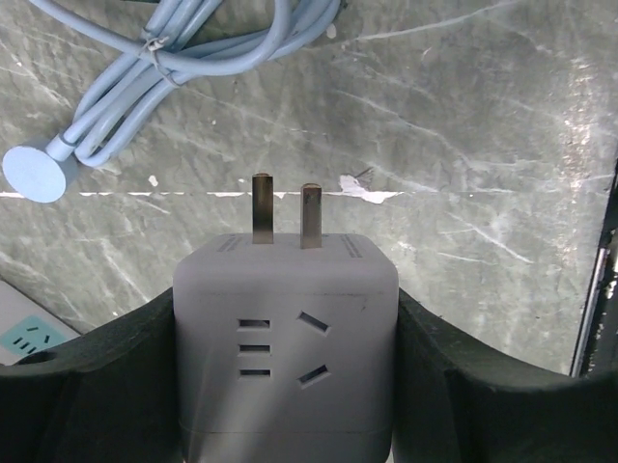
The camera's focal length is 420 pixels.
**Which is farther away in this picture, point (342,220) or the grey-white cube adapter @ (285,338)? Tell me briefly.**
Probably point (342,220).

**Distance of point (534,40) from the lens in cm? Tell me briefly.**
18.3 cm or so.

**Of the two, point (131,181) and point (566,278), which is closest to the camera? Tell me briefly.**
Point (566,278) is the nearer one.

